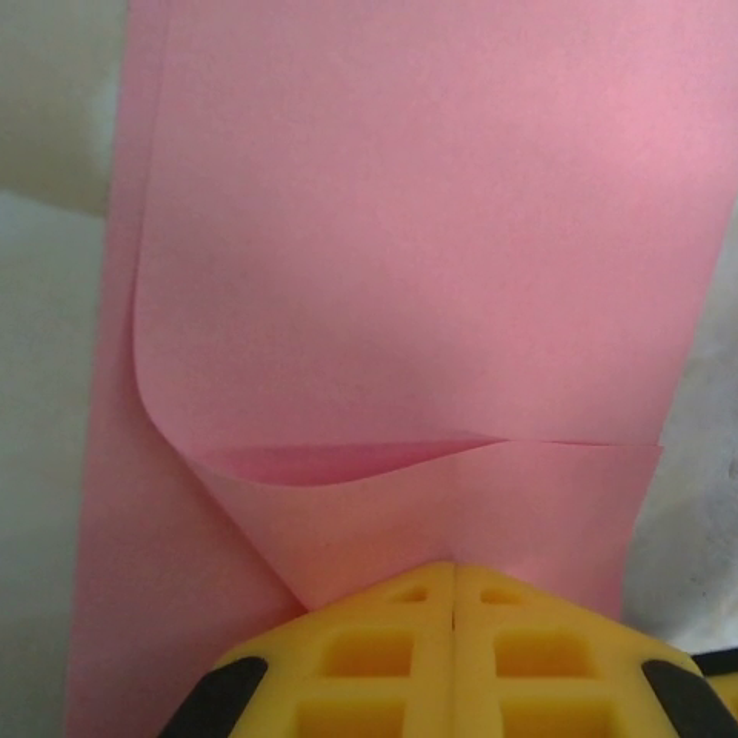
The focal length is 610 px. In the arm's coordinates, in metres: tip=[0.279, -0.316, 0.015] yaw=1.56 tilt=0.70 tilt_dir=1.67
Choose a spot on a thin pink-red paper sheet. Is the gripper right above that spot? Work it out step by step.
Thin pink-red paper sheet: pixel (417, 229)
Spot straight below the gripper: (449, 590)
Gap right in the image ≈ -0.004 m
Gap up in the image ≈ 0.055 m
Image right, in the arm's axes = (cos(yaw), sin(yaw)) = (cos(1.56), sin(1.56)) = (0.011, 1.000)
Image up, in the arm's axes = (-sin(yaw), cos(yaw)) = (-1.000, 0.011)
Move = gap right * image right + gap up * image up = -0.004 * (0.011, 1.000) + 0.055 * (-1.000, 0.011) = (-0.055, -0.003) m
Target = tip + move = (0.279, -0.316) + (-0.055, -0.003) = (0.224, -0.319) m
Length of the move = sqrt((-0.055)^2 + (-0.003)^2) = 0.055 m
Lined up (within 0.02 m)? 0.055 >= 0.02, so no
